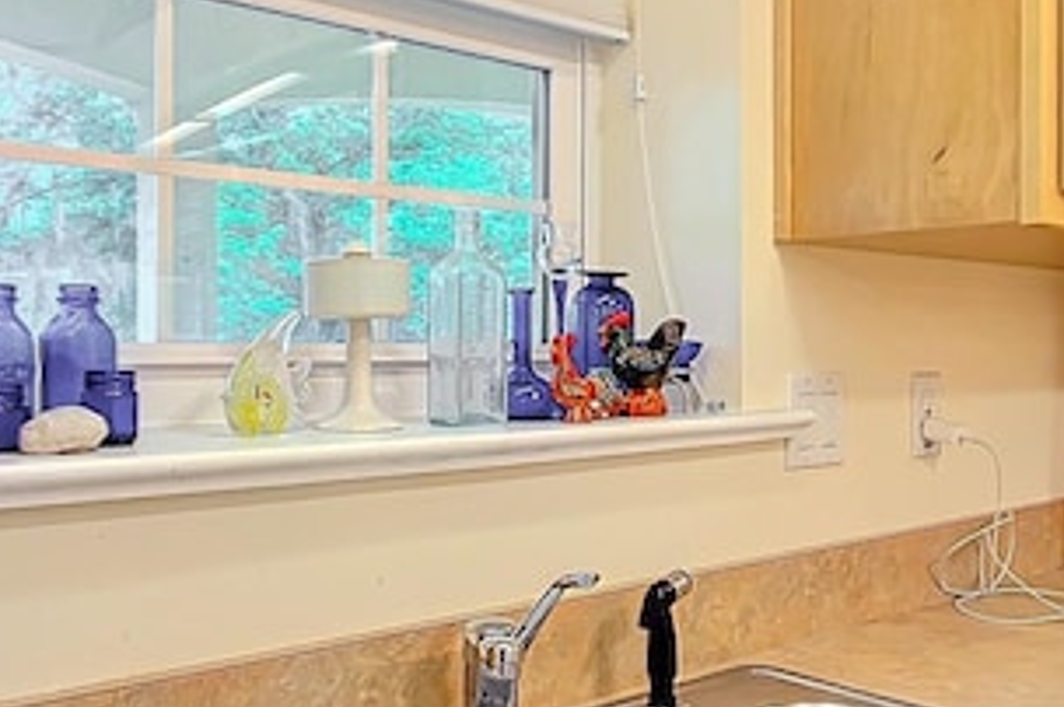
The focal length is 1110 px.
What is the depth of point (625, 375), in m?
1.273
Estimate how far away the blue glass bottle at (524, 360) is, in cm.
127.9
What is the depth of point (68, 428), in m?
0.895
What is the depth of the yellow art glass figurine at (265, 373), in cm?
107.9
